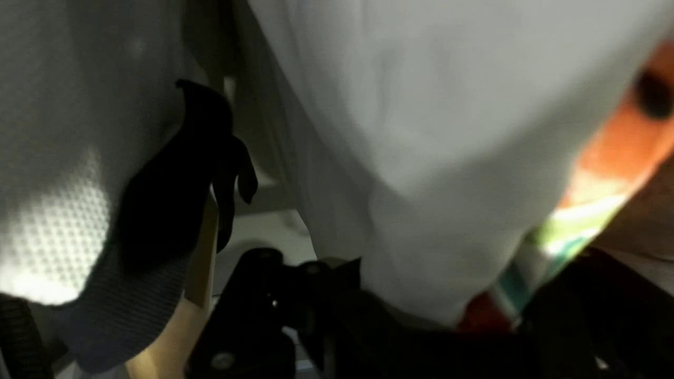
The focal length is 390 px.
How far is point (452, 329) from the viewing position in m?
0.091

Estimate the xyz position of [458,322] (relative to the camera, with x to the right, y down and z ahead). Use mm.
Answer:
(30, 33, 98)

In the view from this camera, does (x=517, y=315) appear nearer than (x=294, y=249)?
Yes

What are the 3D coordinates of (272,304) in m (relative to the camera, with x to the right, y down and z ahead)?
(-0.018, 0.030, 0.104)

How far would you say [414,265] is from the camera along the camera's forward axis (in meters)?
0.095

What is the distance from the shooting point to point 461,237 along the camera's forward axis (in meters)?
0.089

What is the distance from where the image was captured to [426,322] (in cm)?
9.0

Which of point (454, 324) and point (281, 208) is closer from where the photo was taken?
point (454, 324)

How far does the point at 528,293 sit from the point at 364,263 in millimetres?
42

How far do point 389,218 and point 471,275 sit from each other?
2.3cm

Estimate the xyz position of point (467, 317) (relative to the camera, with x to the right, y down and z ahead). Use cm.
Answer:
(3.1, 3.0, 9.4)

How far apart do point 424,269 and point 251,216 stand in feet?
1.091

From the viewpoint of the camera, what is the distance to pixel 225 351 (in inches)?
3.36

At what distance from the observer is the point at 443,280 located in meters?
0.092

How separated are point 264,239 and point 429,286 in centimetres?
35.5

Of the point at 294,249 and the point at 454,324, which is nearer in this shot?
the point at 454,324

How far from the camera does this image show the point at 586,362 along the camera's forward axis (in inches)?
2.88

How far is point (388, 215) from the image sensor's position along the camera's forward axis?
9.6cm

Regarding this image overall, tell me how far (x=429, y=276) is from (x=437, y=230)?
1.2 cm

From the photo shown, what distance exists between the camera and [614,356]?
9.9 cm
